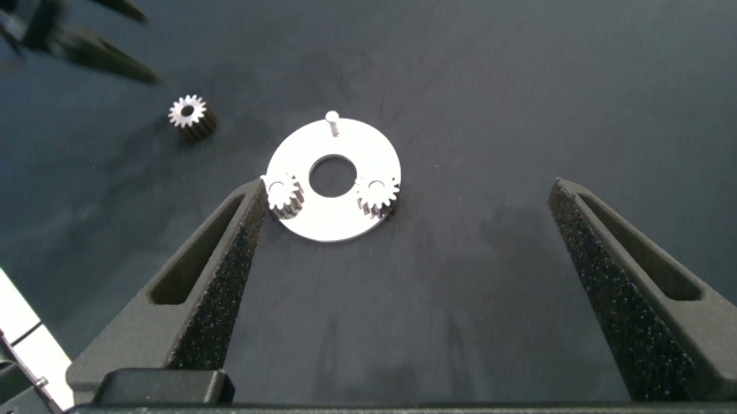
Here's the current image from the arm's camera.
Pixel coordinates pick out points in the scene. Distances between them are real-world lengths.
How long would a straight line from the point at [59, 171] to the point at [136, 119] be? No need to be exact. 99mm.
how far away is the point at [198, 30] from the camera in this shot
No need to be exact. 482mm.
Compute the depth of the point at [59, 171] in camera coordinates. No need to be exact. 412mm.
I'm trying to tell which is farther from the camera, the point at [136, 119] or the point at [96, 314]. The point at [136, 119].
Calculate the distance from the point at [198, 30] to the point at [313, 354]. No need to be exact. 429mm.
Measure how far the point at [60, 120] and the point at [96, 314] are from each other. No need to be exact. 249mm.
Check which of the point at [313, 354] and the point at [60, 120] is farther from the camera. The point at [60, 120].
